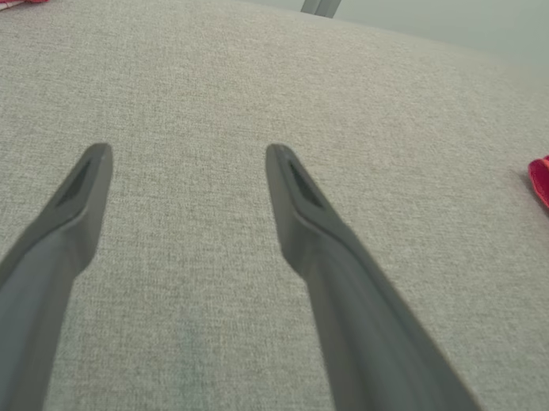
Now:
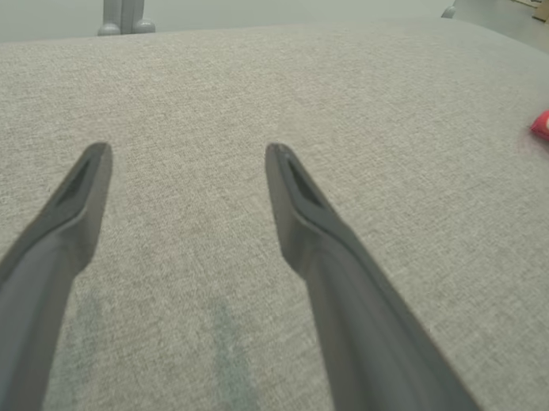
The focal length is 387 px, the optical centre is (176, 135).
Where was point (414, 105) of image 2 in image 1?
out of view
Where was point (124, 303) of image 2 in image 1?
[350, 137]
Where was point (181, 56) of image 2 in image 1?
[387, 41]
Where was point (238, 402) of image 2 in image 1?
[408, 195]
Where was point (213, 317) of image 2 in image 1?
[399, 161]
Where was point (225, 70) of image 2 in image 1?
[420, 58]
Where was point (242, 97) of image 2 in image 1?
[431, 76]
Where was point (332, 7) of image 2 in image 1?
[520, 57]
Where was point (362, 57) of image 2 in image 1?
[539, 86]
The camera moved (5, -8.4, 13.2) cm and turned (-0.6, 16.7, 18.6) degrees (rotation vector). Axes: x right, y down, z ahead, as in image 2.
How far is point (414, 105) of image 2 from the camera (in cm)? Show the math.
Match in image 1: out of view, so can't triangulate
Estimated depth ~ 28.0 cm
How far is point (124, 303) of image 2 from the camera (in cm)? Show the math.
Match in image 1: (350, 137)
Lens distortion: small
Without the rotation = (350, 137) rotated by (0.6, -16.7, -18.6) degrees = (221, 99)
Parallax in y = 99 - 303 = -204 px
Pixels from centre = 99 - 135 = -36 px
Depth = (focal length * move down - pixels from centre * move ahead) / parallax = (387 * (-8.4) - (-36) * 13.2) / (-204) = (-3250.8 - (-475.2)) / (-204) = -2775.6 / (-204) = 13.6 cm
